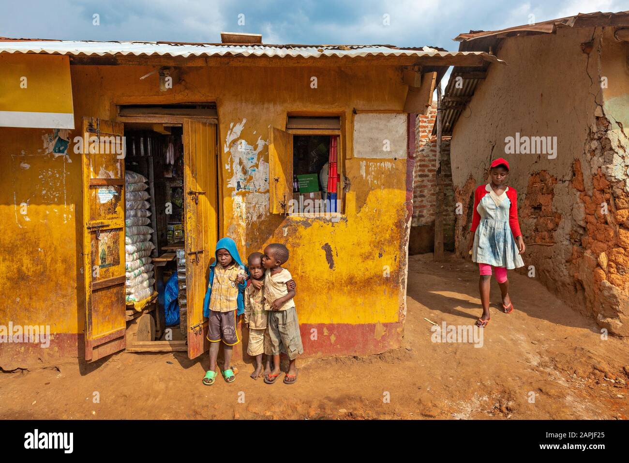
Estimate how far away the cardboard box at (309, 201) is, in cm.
443.8
